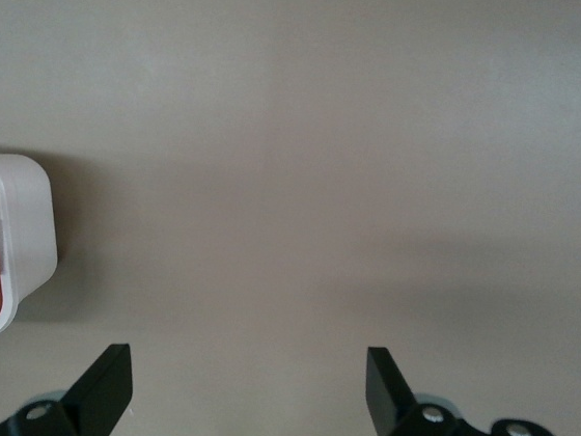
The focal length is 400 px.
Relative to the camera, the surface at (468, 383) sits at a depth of 62.6cm.
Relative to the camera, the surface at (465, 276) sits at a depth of 59.3cm.
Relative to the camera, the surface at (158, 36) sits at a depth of 53.7cm.
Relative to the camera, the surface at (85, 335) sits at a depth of 62.7cm.
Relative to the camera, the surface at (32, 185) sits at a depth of 51.7cm.
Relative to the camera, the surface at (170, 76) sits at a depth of 54.7cm.
